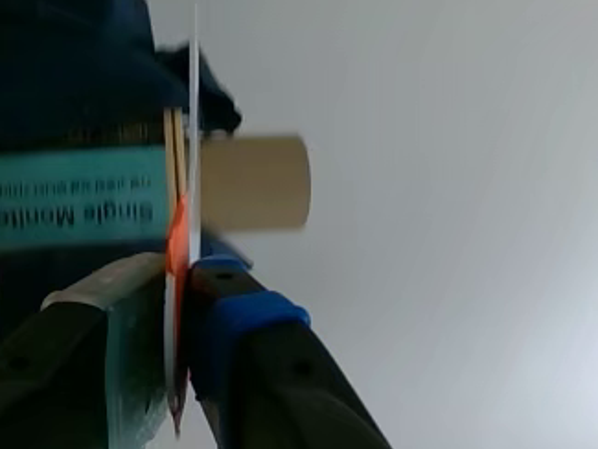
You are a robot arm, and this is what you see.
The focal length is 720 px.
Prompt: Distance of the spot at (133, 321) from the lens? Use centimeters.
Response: 11 centimeters.

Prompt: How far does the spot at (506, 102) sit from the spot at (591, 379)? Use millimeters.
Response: 784 millimeters.

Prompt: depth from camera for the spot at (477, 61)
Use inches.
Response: 39 inches.

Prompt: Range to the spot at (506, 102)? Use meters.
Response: 1.03 meters.

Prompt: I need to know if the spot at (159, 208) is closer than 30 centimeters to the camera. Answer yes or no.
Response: No.

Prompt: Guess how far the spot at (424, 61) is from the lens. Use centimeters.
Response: 98 centimeters.

